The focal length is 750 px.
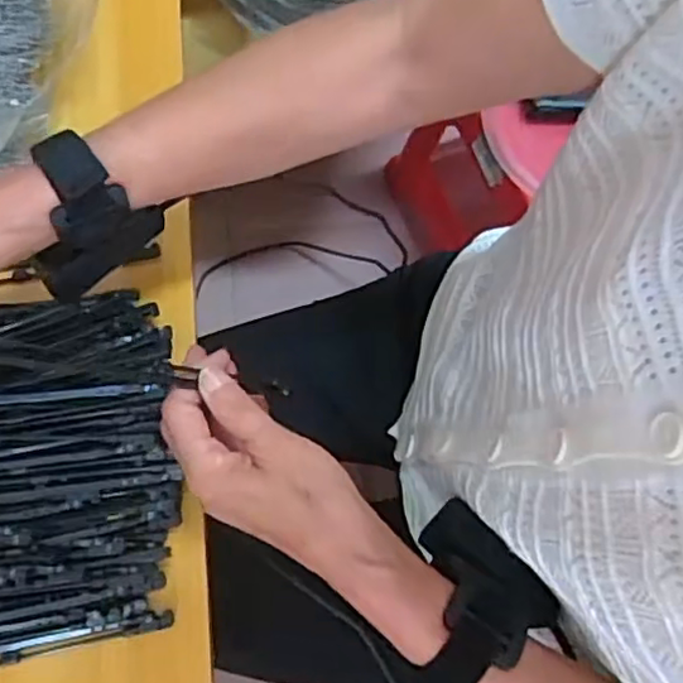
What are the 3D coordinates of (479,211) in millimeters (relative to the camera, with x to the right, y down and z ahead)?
(187, -182, 1047)

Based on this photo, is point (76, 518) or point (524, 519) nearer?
point (524, 519)

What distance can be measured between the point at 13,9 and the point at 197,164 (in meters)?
0.228

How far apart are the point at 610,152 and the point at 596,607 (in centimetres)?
17.7

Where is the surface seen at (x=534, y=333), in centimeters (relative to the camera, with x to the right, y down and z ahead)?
(8.6, -0.4, 34.7)

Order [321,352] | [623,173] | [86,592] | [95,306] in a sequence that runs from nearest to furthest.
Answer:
1. [623,173]
2. [86,592]
3. [95,306]
4. [321,352]

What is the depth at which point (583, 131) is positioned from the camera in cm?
31.9

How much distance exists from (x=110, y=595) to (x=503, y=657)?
0.627ft

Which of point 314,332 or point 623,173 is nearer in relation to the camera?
point 623,173

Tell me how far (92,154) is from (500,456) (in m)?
0.232

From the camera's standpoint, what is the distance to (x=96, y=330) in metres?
0.417

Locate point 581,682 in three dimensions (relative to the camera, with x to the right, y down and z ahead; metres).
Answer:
(0.103, 0.148, 0.347)

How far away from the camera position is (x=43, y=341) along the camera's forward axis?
1.344ft

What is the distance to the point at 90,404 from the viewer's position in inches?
15.79

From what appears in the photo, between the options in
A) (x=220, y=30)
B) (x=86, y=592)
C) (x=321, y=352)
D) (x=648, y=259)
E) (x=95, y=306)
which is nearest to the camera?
(x=648, y=259)

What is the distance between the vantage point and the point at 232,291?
988 mm

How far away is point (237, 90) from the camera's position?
13.00 inches

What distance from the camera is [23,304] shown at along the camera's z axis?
1.369 ft

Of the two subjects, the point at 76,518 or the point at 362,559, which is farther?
the point at 76,518

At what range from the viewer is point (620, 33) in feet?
0.890

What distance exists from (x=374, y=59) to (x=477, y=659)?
0.863 feet

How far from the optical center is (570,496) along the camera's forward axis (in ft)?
1.020

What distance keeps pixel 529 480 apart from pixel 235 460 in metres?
0.132
